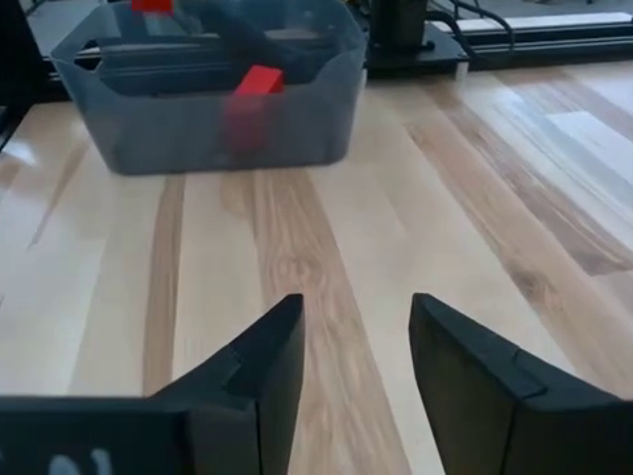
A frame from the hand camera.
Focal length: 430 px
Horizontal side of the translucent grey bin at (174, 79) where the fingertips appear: right
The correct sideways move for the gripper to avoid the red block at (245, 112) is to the right.
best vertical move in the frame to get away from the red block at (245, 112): down
